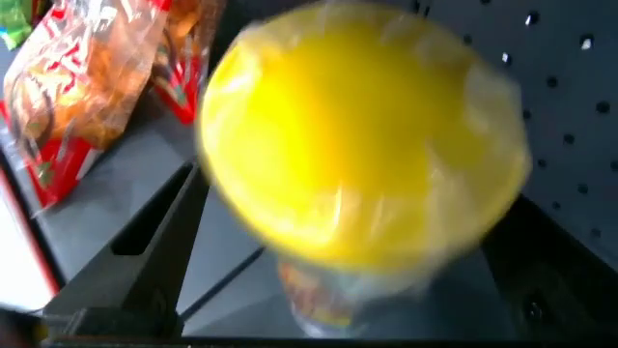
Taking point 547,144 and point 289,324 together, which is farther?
point 289,324

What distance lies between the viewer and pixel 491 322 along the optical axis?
0.748 feet

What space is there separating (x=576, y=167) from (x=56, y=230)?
0.395 metres

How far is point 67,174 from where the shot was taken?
0.978ft

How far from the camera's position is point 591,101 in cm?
16.2

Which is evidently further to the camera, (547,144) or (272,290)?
(272,290)

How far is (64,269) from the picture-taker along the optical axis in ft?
0.864

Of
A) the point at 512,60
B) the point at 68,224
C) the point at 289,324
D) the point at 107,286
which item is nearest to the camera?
the point at 107,286

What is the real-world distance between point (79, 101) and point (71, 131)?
0.032 m

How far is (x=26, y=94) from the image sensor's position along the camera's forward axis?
0.271 metres

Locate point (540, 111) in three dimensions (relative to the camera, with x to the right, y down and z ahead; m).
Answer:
(0.132, -0.037, 0.184)

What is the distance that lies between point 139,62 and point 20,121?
0.115m

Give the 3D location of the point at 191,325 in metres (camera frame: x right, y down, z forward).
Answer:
(-0.087, 0.110, 0.235)

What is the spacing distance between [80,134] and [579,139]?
38.0 centimetres

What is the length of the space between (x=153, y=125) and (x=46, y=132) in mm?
90

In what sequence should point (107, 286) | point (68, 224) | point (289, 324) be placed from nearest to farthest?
point (107, 286), point (289, 324), point (68, 224)

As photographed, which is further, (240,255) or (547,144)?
(240,255)

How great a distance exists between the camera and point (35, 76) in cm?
27.0

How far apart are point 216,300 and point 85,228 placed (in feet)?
0.464

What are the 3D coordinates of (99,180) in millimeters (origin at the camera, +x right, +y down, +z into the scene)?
(-203, 4, 308)

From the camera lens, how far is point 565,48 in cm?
15.6

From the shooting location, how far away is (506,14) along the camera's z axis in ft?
0.549

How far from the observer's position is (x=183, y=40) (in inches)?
11.51
